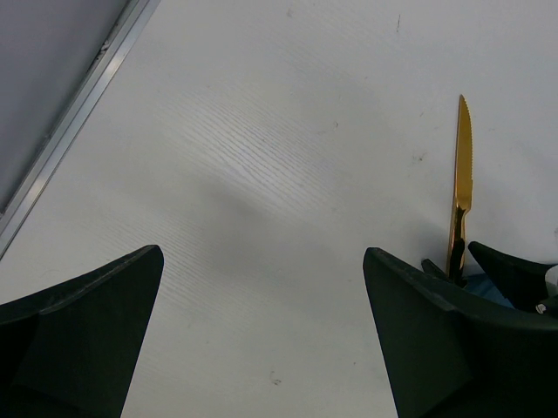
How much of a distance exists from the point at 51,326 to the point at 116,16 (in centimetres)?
31.4

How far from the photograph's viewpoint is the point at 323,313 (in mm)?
349

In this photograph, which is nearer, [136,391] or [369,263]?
[369,263]

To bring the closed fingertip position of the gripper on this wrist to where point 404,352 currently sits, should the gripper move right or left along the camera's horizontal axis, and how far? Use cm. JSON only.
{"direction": "right", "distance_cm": 4.5}

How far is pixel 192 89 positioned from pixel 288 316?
23.7 cm

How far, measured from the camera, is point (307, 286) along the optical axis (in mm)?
344

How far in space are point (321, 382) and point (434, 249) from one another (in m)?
0.185

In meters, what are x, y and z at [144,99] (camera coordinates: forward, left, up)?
(0.303, 0.117, 0.103)

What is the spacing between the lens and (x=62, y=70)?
290 mm

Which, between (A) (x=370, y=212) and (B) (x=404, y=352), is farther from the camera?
(A) (x=370, y=212)

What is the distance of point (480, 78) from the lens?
13.58 inches

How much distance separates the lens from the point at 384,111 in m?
0.334

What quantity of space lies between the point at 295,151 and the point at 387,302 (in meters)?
0.228

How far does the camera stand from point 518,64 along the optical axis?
0.349 m

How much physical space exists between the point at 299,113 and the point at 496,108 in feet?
0.689

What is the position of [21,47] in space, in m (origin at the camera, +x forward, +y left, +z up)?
(0.243, 0.183, 0.121)

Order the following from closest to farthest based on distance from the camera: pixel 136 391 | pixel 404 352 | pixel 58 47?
pixel 404 352 < pixel 58 47 < pixel 136 391

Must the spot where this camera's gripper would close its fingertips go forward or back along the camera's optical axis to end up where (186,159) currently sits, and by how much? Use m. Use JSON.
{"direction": "forward", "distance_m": 0.165}

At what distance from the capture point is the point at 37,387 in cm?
7.2

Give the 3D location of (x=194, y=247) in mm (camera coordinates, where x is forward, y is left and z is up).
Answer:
(324, 76, -31)

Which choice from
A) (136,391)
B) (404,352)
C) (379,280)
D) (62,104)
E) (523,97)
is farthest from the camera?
(523,97)

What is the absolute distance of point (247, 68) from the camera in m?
0.312

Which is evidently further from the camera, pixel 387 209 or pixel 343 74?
pixel 387 209

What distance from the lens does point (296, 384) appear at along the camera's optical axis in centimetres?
35.5

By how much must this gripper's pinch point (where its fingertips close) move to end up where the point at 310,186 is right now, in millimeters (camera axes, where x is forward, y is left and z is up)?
(183, -40, 44)

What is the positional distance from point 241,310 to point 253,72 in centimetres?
22.8

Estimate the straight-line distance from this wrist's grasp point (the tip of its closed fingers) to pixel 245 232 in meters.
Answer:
0.181
